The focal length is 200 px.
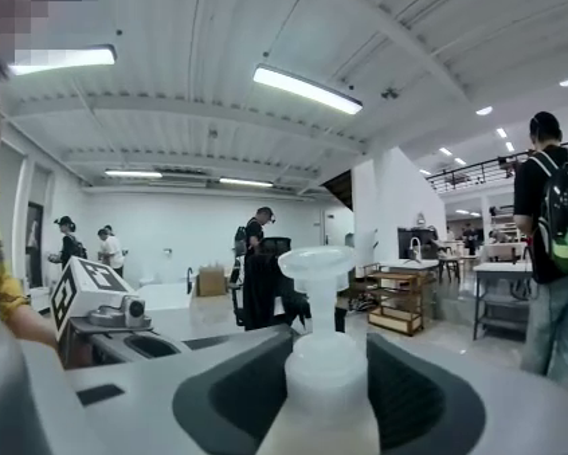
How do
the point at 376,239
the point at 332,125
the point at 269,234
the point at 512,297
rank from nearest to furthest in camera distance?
the point at 512,297 → the point at 332,125 → the point at 376,239 → the point at 269,234

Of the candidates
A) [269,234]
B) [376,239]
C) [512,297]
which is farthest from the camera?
[269,234]

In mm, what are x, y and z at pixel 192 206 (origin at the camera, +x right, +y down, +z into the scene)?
(-2405, -564, 5296)

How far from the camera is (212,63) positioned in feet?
6.186

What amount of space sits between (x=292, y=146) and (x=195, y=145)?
73.10 inches

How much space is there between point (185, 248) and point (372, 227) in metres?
4.564

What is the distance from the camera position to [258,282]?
168.0 cm

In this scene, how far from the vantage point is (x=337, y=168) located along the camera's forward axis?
430.9 centimetres

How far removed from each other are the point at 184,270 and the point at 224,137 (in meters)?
3.473

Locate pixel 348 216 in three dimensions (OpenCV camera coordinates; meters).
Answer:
(1.876, -0.327, 5.728)

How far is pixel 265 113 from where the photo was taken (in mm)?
2856

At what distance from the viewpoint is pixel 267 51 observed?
1.738m

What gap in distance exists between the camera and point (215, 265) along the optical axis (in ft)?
17.698

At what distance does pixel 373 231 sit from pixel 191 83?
3.841 meters

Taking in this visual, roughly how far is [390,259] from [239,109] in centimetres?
324.2

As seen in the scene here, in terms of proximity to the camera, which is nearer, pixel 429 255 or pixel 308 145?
pixel 429 255

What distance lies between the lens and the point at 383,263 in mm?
2747

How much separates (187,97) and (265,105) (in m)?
1.047

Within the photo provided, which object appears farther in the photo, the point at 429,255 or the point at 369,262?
the point at 369,262

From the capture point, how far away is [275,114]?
288.0 centimetres

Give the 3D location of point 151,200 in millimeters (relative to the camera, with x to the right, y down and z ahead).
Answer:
(-3439, -695, 4976)

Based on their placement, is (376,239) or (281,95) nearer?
(281,95)

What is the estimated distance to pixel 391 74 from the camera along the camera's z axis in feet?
5.932
